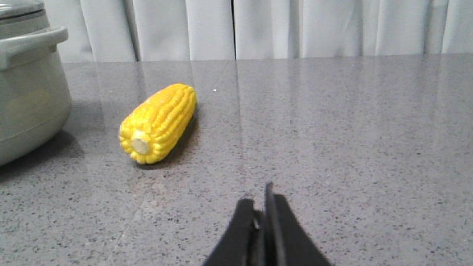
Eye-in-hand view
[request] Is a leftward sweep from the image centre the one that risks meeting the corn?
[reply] Yes
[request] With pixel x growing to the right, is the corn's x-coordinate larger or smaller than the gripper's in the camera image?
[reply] Smaller
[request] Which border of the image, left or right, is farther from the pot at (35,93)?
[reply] Right
